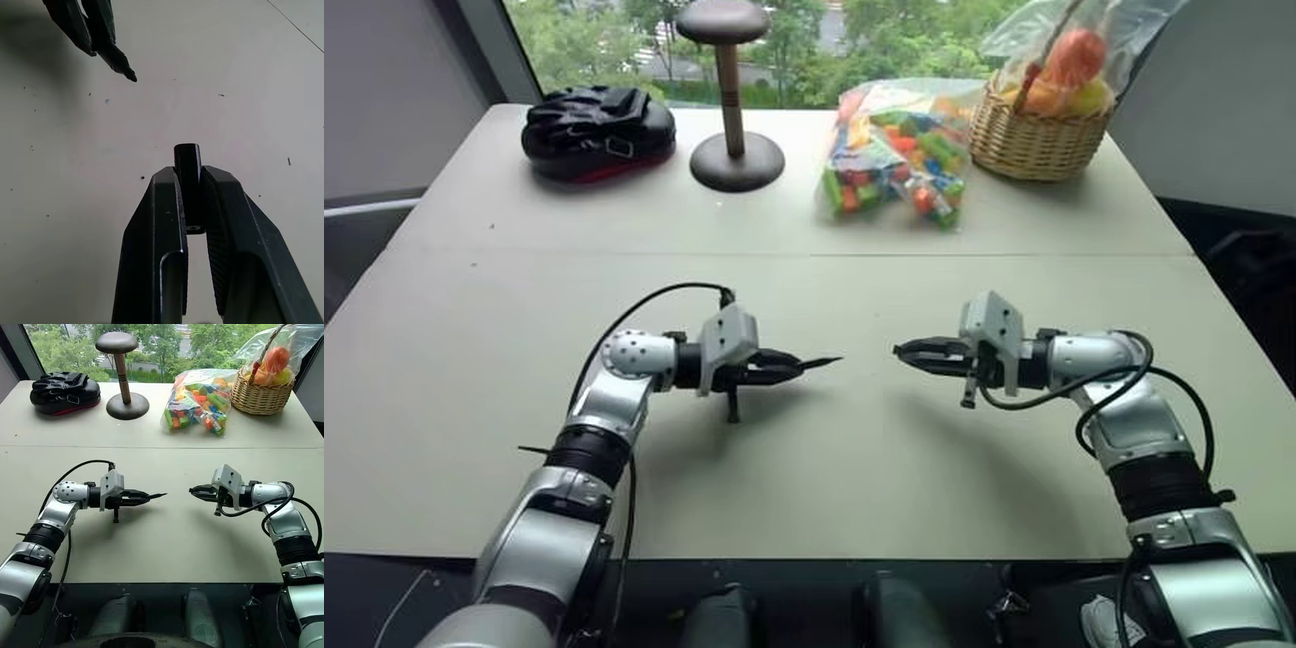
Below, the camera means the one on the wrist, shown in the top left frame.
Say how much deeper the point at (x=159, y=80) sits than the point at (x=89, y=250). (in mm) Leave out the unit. 88
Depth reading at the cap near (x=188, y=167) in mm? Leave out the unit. 95
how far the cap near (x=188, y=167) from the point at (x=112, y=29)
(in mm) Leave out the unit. 132
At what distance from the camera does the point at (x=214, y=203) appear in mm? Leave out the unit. 75
